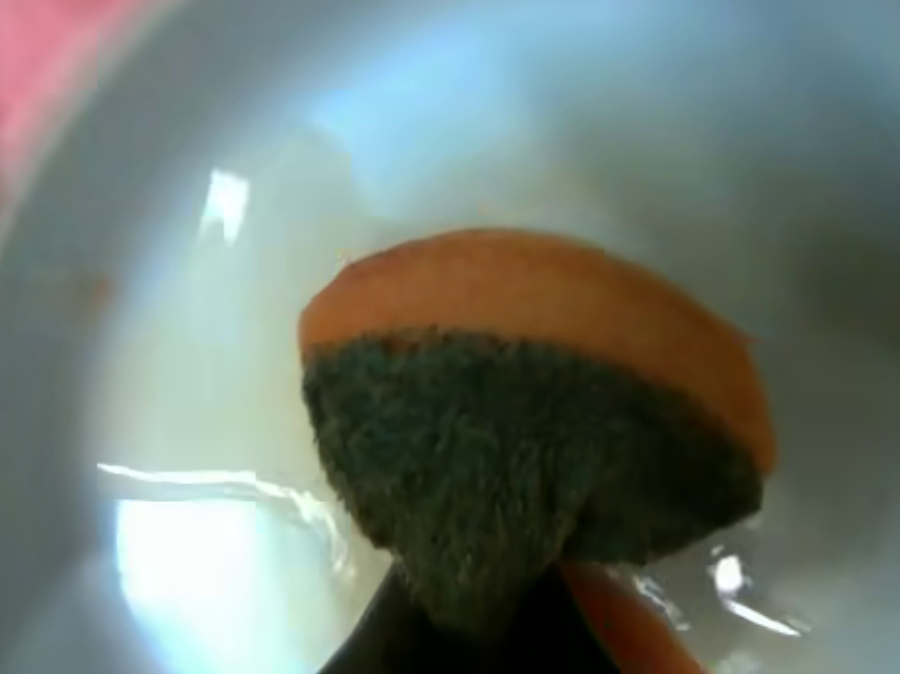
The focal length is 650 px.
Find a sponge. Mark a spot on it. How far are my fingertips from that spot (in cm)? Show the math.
Where the fingertips would meet: pixel (472, 549), depth ≈ 9.5 cm
Sponge: pixel (532, 391), depth ≈ 8.5 cm
Ahead = object depth - fingertip depth = 8.5 - 9.5 = -1.0 cm
Right of the fingertips ≈ 0.8 cm
Down from the fingertips ≈ -2.4 cm
Straight-line distance = √(ahead² + right² + down²) = √((-1.0)² + 0.8² + (-2.4)²) = 2.7 cm
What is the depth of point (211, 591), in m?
0.103
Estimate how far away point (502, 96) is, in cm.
9.0
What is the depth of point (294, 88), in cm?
8.8
